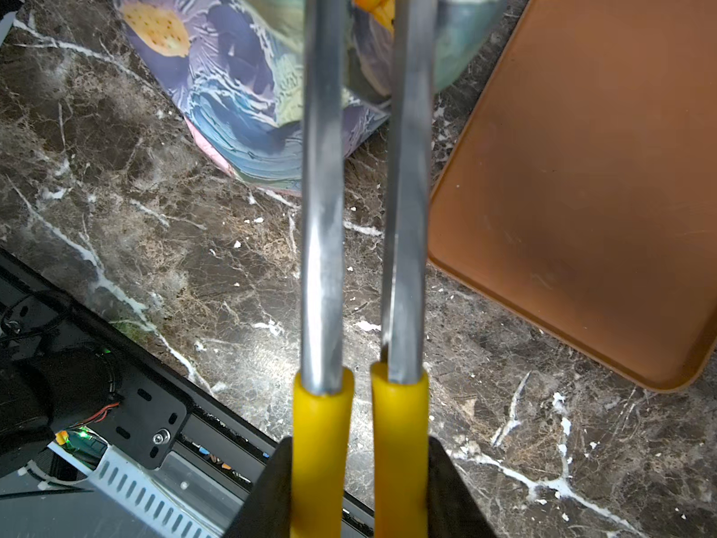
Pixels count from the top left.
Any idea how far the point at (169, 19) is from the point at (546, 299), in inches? about 12.3 inches
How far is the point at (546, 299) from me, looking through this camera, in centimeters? about 27.5 centimeters
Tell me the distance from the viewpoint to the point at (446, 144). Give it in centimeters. about 28.9 centimeters
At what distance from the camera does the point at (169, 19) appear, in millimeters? about 119 millimeters
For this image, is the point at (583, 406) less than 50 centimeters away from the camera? yes
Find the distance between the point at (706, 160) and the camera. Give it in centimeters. about 27.2 centimeters
